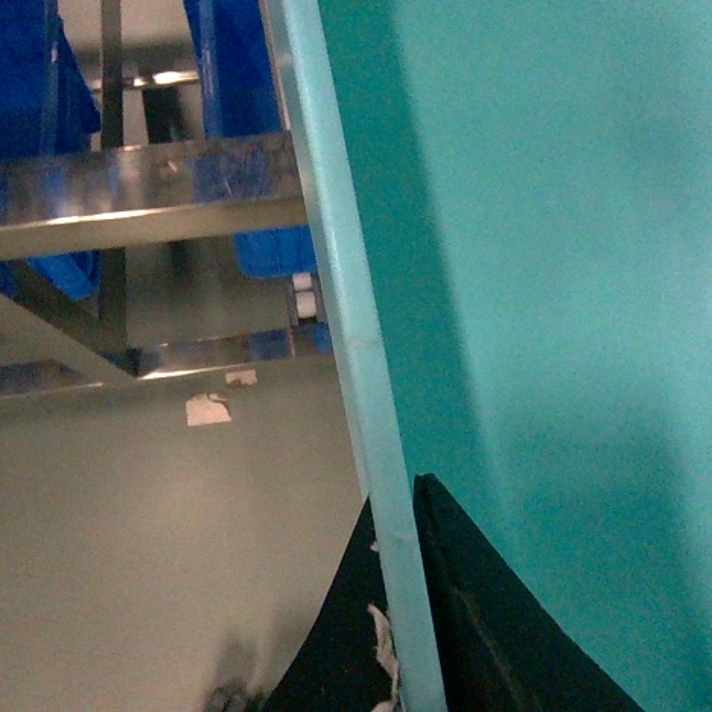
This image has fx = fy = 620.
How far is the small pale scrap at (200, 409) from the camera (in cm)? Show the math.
True span ≈ 5.6 cm
Edges: (187, 412), (226, 406)
Apparent span = √((226 - 187)² + (412 - 406)²) = 39 px
Distance = focal length · true span / apparent span = 620 · 5.6 / 39 = 89.0 cm
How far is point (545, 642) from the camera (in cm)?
6.6
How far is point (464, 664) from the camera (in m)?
0.073
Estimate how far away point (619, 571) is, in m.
0.165
